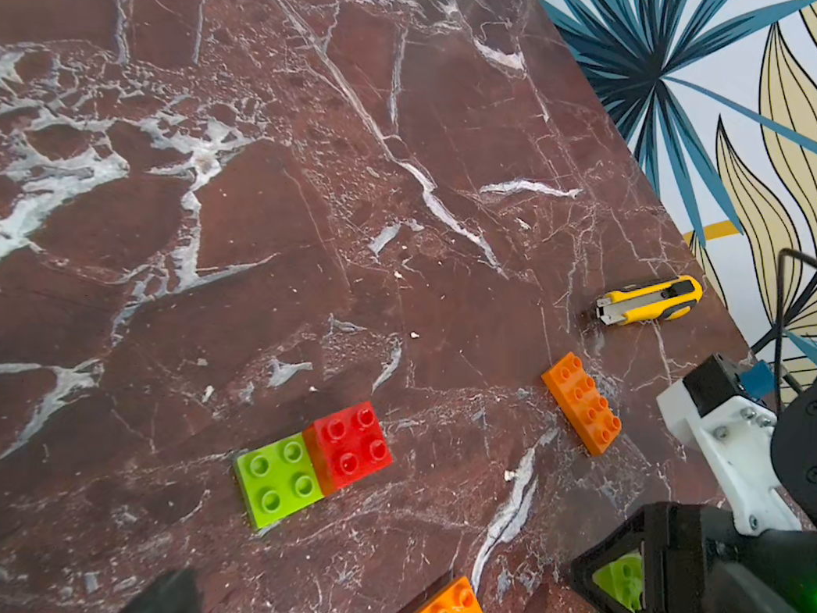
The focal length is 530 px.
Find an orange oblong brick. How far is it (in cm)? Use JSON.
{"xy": [585, 406], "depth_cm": 37.6}
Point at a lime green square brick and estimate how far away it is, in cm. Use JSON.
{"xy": [277, 478], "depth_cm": 24.8}
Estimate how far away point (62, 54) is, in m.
0.290
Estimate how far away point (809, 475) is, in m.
0.175
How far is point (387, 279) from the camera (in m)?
0.342
